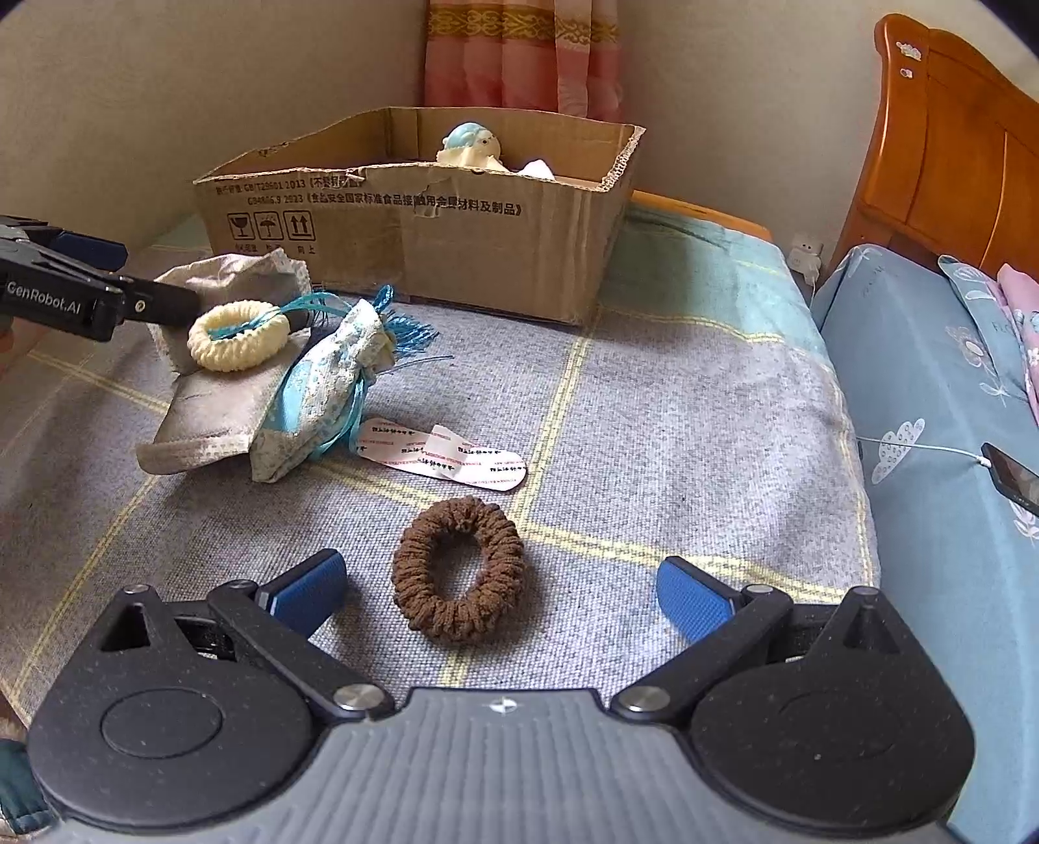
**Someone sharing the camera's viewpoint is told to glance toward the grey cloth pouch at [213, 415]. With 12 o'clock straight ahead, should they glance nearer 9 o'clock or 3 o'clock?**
9 o'clock

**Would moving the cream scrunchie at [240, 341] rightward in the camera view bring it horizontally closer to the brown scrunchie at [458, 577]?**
yes

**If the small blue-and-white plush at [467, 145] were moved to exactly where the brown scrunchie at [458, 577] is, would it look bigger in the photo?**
yes

